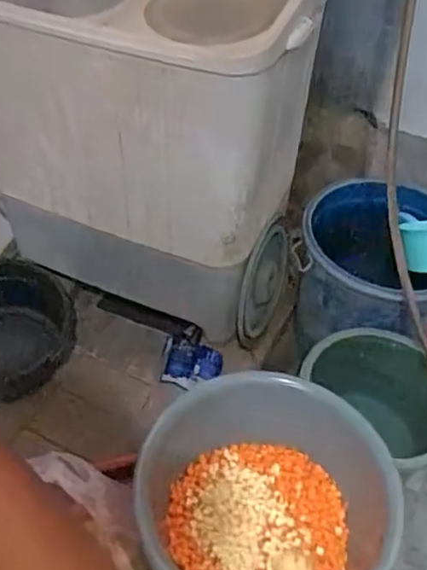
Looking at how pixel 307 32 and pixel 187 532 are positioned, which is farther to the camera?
pixel 307 32

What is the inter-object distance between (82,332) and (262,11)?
3.086ft

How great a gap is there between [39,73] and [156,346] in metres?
0.77

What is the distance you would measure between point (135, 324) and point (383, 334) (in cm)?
64.7

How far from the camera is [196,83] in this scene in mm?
1020

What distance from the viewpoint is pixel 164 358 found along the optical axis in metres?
1.60

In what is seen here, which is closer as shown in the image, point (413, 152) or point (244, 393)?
point (244, 393)

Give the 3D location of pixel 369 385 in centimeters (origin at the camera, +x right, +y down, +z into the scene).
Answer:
(35.8, 23.0, 139.7)

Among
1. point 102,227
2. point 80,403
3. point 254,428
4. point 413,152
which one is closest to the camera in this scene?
point 254,428

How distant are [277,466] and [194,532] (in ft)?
0.48

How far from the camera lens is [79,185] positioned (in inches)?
49.91

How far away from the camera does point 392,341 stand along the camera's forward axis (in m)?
1.38

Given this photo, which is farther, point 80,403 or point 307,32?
point 80,403

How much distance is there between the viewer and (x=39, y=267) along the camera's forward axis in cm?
166.6

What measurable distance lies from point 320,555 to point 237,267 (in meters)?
0.73

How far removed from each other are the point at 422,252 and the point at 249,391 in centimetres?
87.8

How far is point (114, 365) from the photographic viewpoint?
1.60 m

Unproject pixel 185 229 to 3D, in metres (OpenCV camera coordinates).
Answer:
(-0.060, -0.117, 1.281)

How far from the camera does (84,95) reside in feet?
3.58

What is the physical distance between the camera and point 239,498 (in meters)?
0.79

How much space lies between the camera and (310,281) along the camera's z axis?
1.45 meters

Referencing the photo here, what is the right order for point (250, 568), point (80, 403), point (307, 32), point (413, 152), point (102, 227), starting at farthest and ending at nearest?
point (413, 152), point (80, 403), point (102, 227), point (307, 32), point (250, 568)

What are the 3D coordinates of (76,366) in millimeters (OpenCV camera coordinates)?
(-368, 218, 1605)
